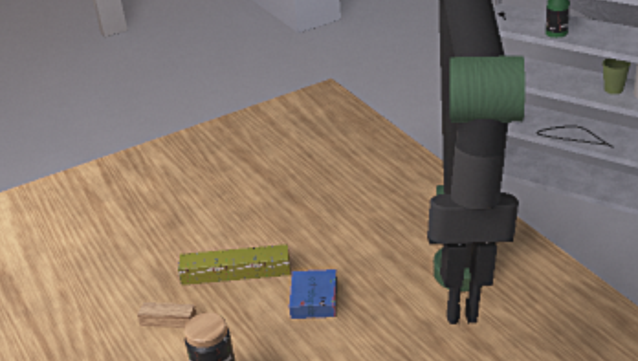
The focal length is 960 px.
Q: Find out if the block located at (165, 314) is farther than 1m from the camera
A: Yes
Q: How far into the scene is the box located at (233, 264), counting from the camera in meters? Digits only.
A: 1.62
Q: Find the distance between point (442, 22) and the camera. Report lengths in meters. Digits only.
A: 1.26
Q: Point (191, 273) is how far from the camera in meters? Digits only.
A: 1.63
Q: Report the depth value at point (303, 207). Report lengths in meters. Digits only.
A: 1.80
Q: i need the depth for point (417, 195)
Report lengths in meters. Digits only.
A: 1.80
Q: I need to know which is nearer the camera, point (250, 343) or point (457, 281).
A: point (457, 281)
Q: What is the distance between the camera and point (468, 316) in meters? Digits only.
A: 1.20
